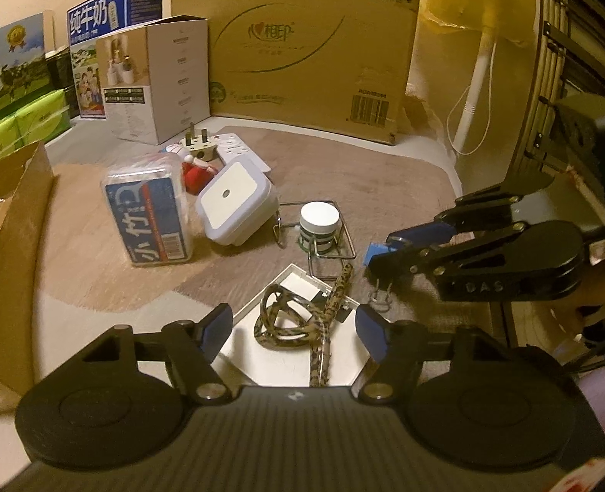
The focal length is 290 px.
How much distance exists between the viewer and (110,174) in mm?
149

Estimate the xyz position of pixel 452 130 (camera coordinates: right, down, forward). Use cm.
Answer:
(48.7, -36.8, 78.2)

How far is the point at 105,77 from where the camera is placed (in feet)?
0.991

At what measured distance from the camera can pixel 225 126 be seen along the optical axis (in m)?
0.416

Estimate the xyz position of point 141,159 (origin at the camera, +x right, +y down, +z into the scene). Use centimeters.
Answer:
(-10.8, -5.8, 16.4)

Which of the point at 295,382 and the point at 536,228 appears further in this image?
the point at 295,382

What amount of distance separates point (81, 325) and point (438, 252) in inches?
9.79

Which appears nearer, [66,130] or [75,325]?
[75,325]

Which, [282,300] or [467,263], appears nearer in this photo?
[467,263]

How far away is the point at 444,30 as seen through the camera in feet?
1.793

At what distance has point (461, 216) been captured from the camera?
18.5 cm

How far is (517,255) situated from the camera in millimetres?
114

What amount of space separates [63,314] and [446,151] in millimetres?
563

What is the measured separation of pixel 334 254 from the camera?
237mm

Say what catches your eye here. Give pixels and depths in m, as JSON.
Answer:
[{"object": "pale counter", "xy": [92, 321], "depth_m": 0.161}]

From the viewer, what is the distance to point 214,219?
0.215 meters

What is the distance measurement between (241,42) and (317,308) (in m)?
0.402

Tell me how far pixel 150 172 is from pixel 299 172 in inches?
7.69
